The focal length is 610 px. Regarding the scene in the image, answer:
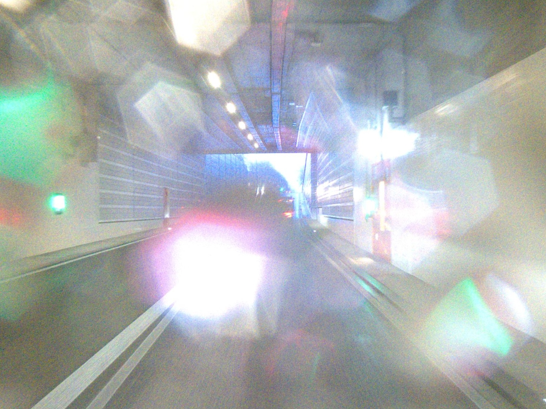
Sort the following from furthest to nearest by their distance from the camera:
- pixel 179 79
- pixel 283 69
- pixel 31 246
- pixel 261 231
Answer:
pixel 261 231 → pixel 179 79 → pixel 283 69 → pixel 31 246

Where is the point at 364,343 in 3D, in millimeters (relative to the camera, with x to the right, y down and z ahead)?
(992, 1435, 6561)

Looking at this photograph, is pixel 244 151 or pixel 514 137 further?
pixel 244 151

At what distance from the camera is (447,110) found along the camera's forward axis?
9819mm

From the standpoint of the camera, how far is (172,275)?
470 inches

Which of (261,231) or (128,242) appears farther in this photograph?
(261,231)

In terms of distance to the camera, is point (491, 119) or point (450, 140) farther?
point (450, 140)

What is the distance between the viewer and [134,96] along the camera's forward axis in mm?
21330

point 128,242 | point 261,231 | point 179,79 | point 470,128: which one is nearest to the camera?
point 470,128

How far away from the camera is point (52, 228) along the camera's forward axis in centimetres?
1657

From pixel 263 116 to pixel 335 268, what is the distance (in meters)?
15.4

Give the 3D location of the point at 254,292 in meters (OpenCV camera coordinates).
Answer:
(-0.30, 1.39, 10.13)

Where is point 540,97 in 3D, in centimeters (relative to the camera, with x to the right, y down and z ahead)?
(292, -111, 654)

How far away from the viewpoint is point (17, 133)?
568 inches

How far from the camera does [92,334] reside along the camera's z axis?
6.99 meters

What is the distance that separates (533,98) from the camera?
671 cm

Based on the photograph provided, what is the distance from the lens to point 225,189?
61.0 m

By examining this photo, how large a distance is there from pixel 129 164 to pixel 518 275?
19789 millimetres

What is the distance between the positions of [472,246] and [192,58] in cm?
967

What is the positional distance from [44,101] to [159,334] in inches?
437

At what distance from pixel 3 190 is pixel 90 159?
5.62m

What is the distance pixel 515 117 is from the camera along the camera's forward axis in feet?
23.6

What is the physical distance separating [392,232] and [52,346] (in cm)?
949
